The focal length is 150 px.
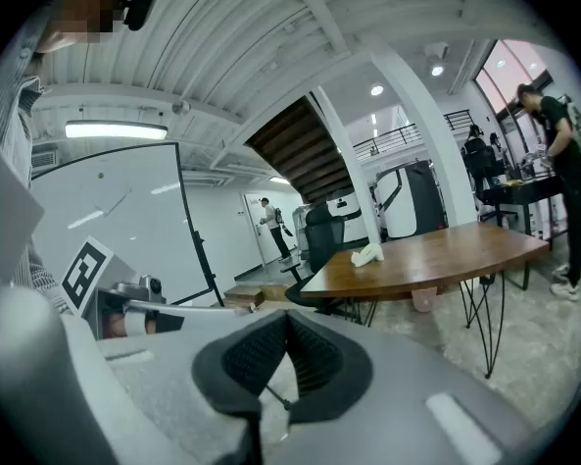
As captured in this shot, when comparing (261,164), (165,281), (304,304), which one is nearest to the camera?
(165,281)

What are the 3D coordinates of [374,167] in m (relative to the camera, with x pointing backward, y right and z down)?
(-5.680, 3.671, -2.846)

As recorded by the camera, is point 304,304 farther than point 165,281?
Yes

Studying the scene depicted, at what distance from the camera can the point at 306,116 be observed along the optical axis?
1996mm

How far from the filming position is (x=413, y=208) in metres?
1.371

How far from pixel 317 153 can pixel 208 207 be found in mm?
2544

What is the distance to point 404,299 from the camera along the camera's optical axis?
1.229 meters

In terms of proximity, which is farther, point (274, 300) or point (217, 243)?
point (217, 243)

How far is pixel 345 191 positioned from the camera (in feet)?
7.320

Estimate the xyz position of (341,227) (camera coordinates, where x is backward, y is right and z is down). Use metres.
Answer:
(-1.343, 0.476, -0.051)

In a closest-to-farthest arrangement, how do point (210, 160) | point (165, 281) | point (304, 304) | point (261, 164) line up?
1. point (165, 281)
2. point (304, 304)
3. point (210, 160)
4. point (261, 164)

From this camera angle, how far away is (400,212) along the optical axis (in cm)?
147.8

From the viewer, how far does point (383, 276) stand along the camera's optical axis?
49.6 centimetres

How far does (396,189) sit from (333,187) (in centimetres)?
188.7

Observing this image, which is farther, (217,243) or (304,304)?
(217,243)

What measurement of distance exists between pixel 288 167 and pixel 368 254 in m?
2.636

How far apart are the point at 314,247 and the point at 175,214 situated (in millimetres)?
1285

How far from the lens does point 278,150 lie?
261.0 centimetres

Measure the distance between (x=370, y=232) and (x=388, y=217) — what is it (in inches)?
15.39

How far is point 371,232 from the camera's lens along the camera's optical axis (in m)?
1.522

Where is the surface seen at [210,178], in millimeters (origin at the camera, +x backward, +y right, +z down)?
(-2774, -1680, -1152)

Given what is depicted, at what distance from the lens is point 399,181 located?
1429 mm

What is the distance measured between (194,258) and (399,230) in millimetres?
1978
